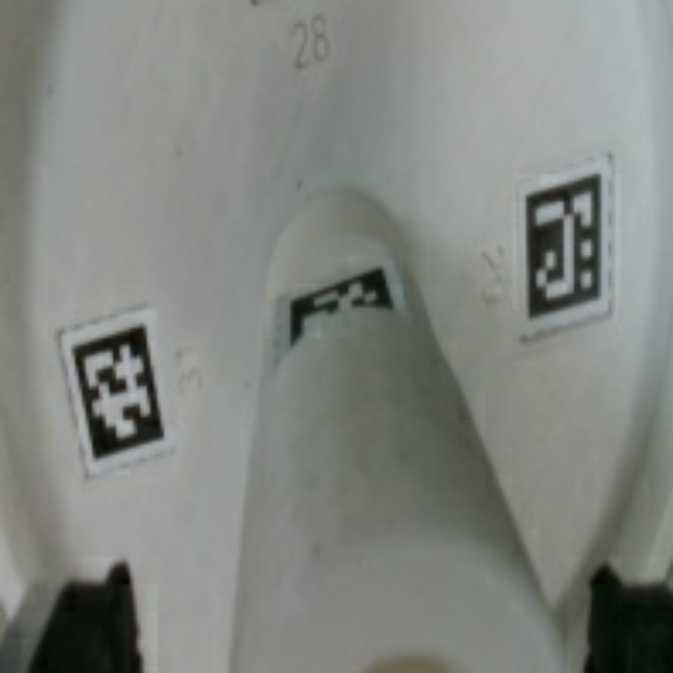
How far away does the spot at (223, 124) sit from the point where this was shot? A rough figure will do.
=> 136 mm.
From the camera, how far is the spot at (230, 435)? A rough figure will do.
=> 154 mm.
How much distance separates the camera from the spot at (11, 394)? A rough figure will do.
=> 145 mm.
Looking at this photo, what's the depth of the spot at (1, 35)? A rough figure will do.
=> 124 mm.
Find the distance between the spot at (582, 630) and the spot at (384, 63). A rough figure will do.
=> 117 mm.
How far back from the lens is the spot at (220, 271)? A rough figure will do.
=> 144 mm.
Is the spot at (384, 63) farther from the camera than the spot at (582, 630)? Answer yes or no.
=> No.
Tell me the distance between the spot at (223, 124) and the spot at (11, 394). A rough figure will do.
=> 72 mm.
